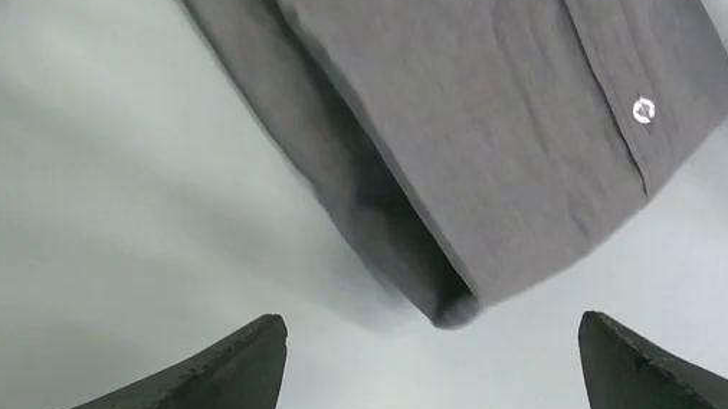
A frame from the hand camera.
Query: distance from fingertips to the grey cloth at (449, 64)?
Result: 0.144 m
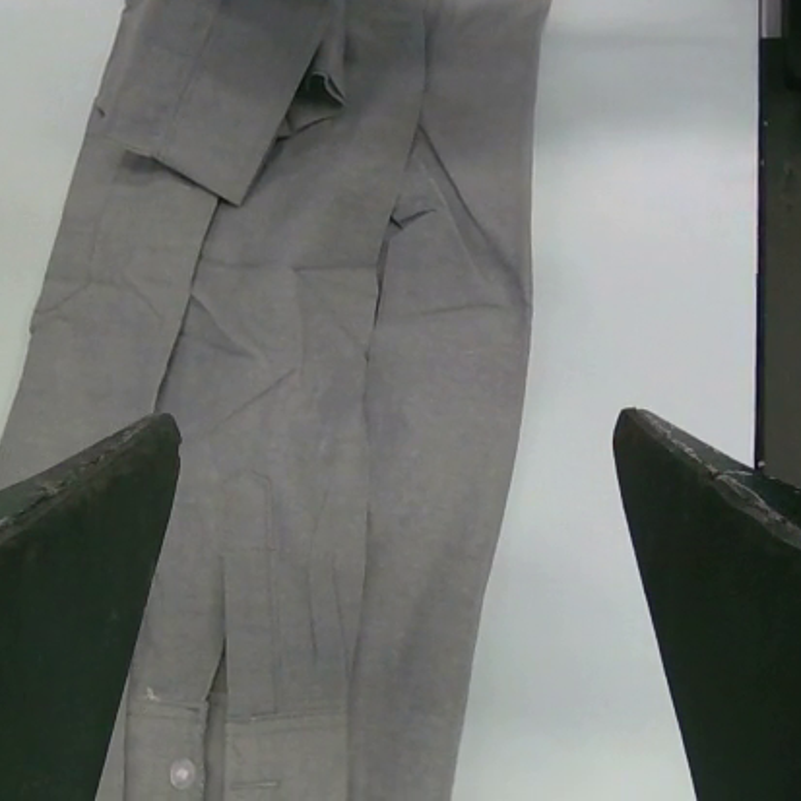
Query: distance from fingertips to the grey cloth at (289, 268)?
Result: 0.226 m
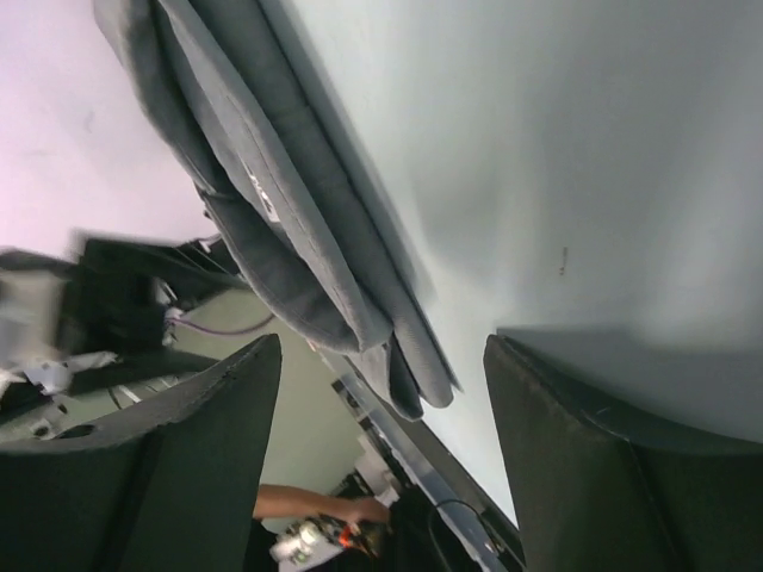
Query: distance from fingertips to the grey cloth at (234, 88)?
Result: 0.095 m
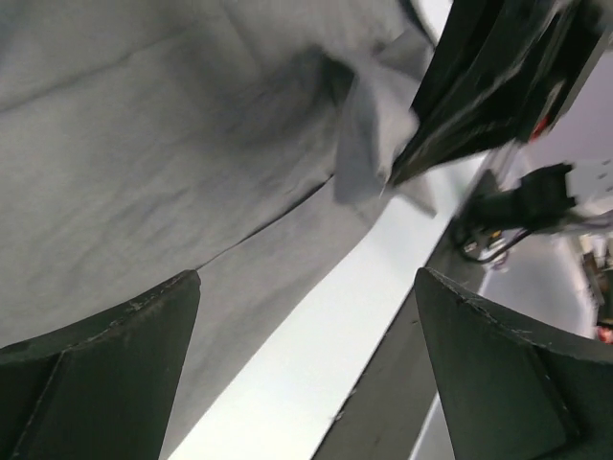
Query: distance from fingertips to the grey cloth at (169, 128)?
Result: 0.201 m
